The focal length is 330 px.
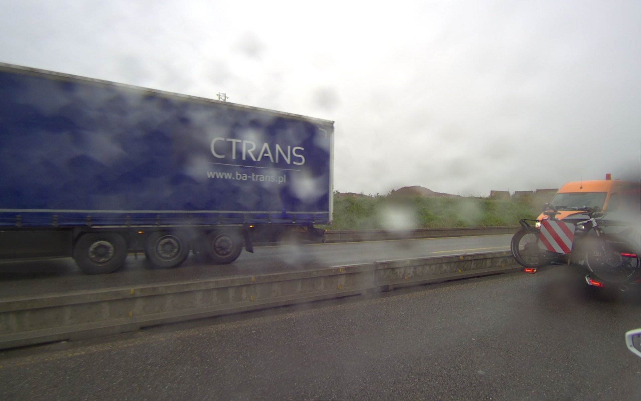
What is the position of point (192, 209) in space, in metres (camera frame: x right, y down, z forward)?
(-3.15, 0.14, 7.94)

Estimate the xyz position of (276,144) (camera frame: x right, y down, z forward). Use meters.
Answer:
(-1.27, -1.54, 9.03)

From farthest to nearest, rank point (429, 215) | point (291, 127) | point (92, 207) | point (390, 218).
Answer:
point (429, 215) → point (390, 218) → point (291, 127) → point (92, 207)

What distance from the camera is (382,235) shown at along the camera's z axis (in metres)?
15.4

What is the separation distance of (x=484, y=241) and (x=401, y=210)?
68.2 feet

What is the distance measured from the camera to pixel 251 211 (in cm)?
874

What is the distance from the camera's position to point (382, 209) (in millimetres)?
25509

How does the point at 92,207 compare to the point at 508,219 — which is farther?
the point at 92,207

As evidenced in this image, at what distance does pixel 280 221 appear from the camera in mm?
9202

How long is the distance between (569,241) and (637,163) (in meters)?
1.35

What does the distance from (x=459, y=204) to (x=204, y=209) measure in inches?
1087

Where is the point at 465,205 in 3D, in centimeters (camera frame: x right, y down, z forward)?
(1348, 26, 3106)

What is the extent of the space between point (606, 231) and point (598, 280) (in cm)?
71

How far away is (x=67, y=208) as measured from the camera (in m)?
6.74

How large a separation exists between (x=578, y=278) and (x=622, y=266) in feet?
1.91

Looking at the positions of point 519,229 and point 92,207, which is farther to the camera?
point 92,207

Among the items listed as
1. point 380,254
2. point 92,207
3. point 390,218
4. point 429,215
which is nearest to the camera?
point 92,207

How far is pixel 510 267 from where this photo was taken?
5.51m

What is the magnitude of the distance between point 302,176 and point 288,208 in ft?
3.08

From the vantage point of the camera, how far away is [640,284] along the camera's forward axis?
466 cm

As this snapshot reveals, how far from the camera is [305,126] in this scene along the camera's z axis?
31.0 ft

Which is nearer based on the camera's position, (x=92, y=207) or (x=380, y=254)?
(x=92, y=207)

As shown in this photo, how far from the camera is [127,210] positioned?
23.8 feet
